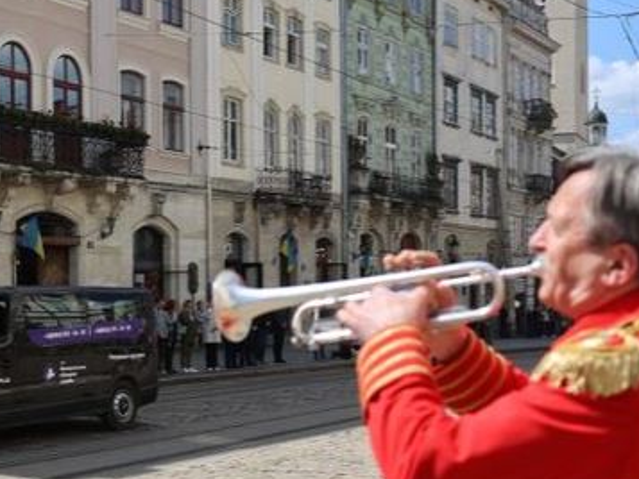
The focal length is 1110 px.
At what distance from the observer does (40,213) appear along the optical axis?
27020mm

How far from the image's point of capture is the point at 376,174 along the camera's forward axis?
40.8m

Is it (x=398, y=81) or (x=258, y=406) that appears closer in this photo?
(x=258, y=406)

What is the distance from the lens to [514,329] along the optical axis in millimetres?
46245

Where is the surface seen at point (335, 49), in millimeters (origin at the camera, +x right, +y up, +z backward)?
(575, 6734, -39598)

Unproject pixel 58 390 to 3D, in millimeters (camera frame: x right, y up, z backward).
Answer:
(-3181, -1843, -13534)

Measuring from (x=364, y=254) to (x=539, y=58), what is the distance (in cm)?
2194

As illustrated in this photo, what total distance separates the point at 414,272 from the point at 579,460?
0.53 metres

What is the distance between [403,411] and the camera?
6.01ft

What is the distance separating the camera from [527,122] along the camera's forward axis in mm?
55490

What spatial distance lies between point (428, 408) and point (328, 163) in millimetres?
37565

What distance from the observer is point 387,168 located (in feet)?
141

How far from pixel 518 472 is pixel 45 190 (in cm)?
2616

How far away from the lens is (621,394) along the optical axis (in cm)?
179

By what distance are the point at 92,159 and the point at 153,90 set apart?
4.13 m

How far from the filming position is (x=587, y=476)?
1.80 m

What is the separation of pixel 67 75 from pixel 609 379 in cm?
2775

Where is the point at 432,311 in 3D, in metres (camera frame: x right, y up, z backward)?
(0.21, -0.14, -2.09)

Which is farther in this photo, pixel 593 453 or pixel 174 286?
pixel 174 286

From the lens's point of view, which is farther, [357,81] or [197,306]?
[357,81]

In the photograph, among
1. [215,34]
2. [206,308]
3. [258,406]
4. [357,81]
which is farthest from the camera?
[357,81]

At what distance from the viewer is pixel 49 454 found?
12.1m

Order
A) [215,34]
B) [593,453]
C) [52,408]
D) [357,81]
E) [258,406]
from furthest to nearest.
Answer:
[357,81] > [215,34] > [258,406] > [52,408] > [593,453]
